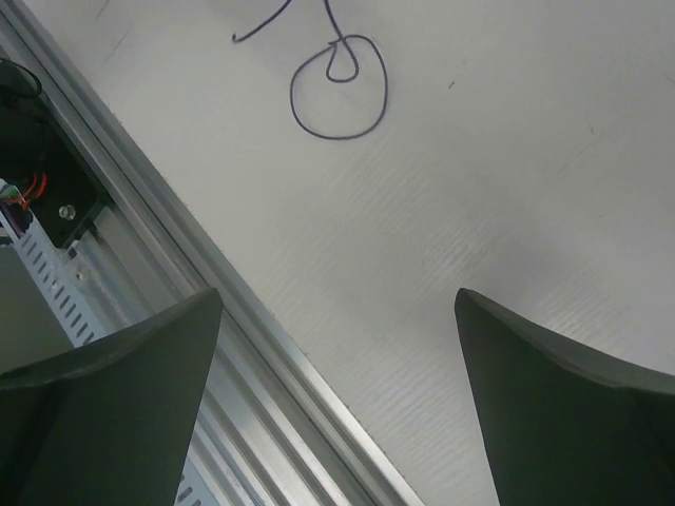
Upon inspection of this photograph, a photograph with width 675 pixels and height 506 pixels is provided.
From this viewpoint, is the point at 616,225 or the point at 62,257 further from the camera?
the point at 62,257

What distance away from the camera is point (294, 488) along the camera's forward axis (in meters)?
0.287

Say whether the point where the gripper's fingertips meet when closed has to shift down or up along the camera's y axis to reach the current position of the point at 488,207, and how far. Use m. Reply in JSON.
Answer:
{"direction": "up", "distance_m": 0.046}

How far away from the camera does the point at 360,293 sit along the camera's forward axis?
10.96 inches

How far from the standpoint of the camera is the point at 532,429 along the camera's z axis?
0.093m

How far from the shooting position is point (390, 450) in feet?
0.879

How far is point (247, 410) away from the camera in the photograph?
11.84 inches

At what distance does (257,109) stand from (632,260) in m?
0.266

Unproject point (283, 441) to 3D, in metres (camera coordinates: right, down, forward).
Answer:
(-0.044, 0.135, 0.291)

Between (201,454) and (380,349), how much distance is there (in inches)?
6.54

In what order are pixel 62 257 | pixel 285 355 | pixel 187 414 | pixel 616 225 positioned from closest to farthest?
pixel 187 414, pixel 616 225, pixel 285 355, pixel 62 257

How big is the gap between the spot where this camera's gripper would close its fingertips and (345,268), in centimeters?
13.3

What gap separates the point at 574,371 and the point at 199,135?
0.316 meters

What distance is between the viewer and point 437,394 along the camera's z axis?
0.260 metres

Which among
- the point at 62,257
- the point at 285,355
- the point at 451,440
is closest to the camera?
the point at 451,440

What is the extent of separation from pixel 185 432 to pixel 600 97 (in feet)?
0.887

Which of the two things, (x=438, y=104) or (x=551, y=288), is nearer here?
(x=551, y=288)

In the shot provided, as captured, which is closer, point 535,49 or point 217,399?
point 535,49

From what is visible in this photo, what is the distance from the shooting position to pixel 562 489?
0.269 ft

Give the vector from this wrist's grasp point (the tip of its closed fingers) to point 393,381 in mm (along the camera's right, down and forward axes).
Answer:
(34, 66, 119)

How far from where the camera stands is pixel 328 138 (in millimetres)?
290

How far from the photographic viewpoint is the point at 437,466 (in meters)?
0.258

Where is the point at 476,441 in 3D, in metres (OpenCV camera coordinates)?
(0.081, 0.116, 0.251)

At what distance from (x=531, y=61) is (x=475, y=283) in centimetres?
13.9

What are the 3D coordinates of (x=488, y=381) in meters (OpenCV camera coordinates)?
(0.042, 0.037, 0.119)

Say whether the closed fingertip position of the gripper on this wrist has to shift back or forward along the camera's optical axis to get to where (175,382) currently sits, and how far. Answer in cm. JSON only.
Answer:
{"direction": "back", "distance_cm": 3.7}

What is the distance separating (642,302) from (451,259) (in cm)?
10.6
